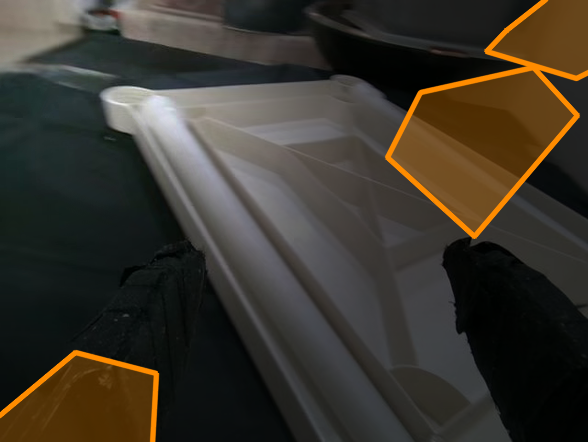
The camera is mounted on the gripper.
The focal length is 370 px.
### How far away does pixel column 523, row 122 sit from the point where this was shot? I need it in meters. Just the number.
0.64

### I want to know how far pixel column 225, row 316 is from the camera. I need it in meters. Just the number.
0.25

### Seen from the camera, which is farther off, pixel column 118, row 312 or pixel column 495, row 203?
pixel column 495, row 203

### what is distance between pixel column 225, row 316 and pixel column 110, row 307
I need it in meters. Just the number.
0.19

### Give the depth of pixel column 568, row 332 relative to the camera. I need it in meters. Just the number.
0.06

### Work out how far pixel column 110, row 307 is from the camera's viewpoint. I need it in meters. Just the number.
0.07

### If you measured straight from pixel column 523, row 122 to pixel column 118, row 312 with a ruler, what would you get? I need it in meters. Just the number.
0.74

